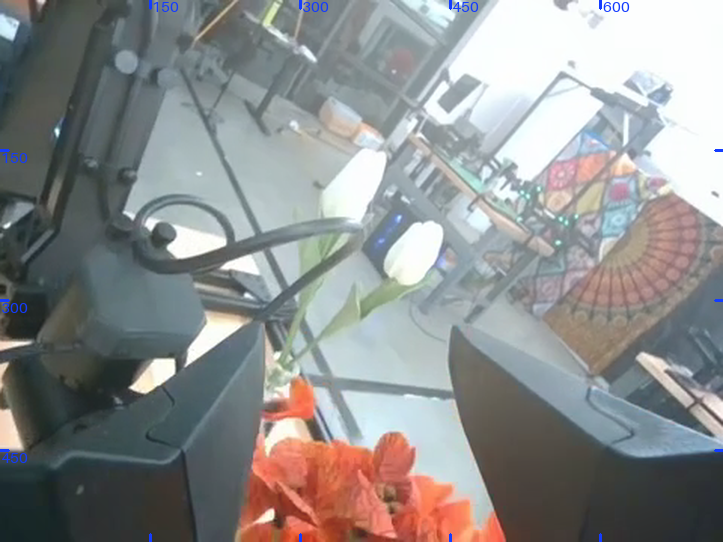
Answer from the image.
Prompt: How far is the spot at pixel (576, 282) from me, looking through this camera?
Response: Close to 4.70 m.

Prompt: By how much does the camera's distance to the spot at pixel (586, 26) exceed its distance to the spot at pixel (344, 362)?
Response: Something like 2.45 m.

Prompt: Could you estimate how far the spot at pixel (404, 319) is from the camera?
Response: About 3.14 m.

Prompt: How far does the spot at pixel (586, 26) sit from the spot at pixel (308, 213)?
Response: 3.47 m

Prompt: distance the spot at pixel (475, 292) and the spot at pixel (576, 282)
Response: Close to 1.53 m.

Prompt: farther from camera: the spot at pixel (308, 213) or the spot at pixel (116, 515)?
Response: The spot at pixel (308, 213) is further away.

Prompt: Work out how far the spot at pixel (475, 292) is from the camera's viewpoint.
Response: That's 3.69 m.

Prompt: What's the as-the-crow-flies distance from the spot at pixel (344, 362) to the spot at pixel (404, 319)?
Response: Looks like 0.87 m.

